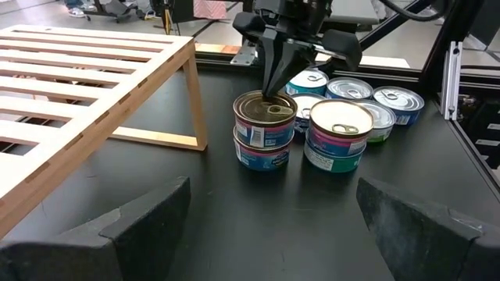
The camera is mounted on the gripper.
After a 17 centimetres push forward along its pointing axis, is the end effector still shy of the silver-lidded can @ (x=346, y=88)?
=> Yes.
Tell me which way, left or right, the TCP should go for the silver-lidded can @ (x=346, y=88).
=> right
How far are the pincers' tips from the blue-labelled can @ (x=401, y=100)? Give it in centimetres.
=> 44.4
